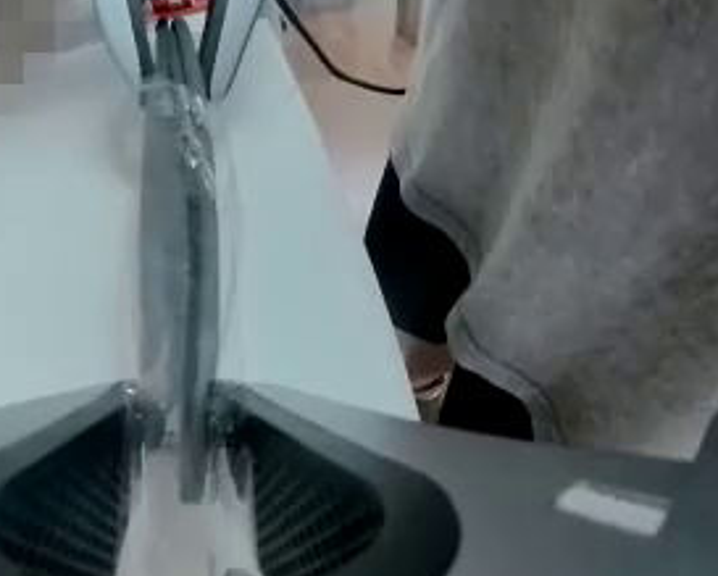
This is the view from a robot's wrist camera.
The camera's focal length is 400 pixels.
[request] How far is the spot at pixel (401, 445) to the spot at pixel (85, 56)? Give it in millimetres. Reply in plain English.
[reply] The straight-line distance between the spot at pixel (401, 445) and the spot at pixel (85, 56) is 525 millimeters.
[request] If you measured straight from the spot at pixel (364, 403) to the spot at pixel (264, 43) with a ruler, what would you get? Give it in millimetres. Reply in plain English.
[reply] The direct distance between the spot at pixel (364, 403) and the spot at pixel (264, 43) works out to 373 millimeters.
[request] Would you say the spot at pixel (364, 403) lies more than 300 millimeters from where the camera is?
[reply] No
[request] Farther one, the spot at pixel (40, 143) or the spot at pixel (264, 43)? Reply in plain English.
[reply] From the camera's viewpoint, the farther of the spot at pixel (40, 143) and the spot at pixel (264, 43) is the spot at pixel (264, 43).
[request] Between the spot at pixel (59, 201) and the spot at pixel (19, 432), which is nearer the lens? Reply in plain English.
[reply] Of the two, the spot at pixel (19, 432) and the spot at pixel (59, 201), the one nearest the camera is the spot at pixel (19, 432).
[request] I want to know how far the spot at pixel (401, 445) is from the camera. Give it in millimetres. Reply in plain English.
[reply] In camera coordinates, the spot at pixel (401, 445) has a depth of 89 millimeters.
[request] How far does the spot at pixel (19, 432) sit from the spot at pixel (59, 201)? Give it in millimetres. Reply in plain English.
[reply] From the spot at pixel (59, 201) to the spot at pixel (19, 432) it is 251 millimeters.
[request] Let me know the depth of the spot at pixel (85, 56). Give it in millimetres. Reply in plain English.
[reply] From the lens, the spot at pixel (85, 56) is about 349 millimeters away.
